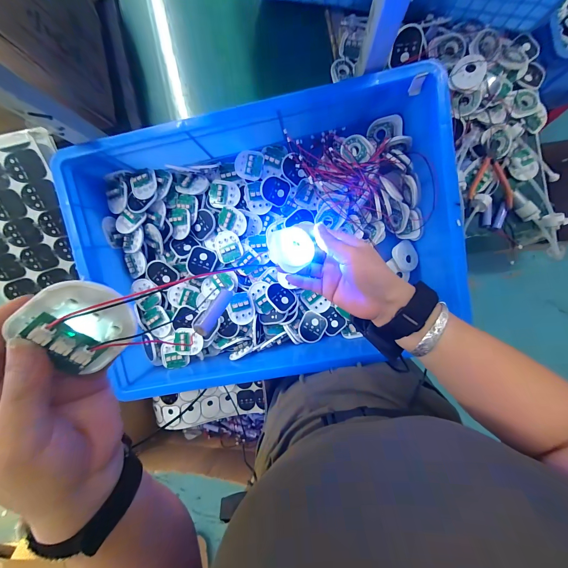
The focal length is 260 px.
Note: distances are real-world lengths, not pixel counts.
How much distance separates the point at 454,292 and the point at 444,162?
192mm

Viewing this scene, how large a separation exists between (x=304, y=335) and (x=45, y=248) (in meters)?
0.491

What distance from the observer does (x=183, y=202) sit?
0.501 m

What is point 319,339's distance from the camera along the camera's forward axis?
512 millimetres

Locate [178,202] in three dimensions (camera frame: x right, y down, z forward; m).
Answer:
(-0.203, -0.156, 0.503)

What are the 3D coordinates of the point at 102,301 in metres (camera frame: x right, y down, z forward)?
(-0.093, 0.009, 0.135)

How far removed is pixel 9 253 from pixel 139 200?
23.5 centimetres

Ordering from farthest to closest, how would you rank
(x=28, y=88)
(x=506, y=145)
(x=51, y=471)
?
(x=506, y=145) → (x=28, y=88) → (x=51, y=471)

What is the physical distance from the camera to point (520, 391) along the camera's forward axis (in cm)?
24.0

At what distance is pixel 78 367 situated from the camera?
0.146m

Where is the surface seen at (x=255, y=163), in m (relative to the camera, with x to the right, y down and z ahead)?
(-0.050, -0.215, 0.470)

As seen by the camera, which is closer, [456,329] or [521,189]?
[456,329]

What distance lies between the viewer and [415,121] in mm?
421

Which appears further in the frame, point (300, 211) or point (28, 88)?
point (300, 211)

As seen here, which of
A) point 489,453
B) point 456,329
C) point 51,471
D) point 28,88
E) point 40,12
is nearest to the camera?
point 51,471

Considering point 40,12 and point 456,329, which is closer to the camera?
point 456,329

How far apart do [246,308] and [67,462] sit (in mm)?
353

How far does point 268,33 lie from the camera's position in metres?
0.499

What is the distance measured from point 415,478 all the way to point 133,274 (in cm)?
52.1

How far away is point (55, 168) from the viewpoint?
405 mm

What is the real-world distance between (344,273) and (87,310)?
214 millimetres

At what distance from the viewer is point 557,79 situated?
588mm

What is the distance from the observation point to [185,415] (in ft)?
2.155
